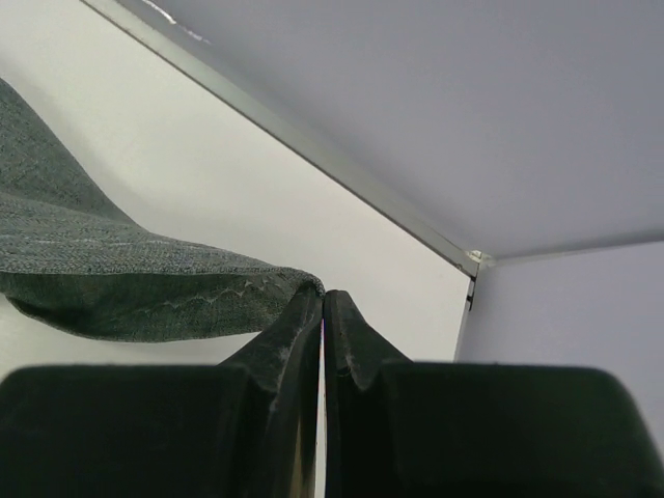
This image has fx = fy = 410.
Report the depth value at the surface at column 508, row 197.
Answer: 44.7 cm
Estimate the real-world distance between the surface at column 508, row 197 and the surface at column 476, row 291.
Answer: 16.7 cm
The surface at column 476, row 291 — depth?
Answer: 56.9 cm
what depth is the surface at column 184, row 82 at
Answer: 34.8 cm
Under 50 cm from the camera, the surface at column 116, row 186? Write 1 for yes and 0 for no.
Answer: 1
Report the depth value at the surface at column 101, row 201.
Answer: 28.8 cm
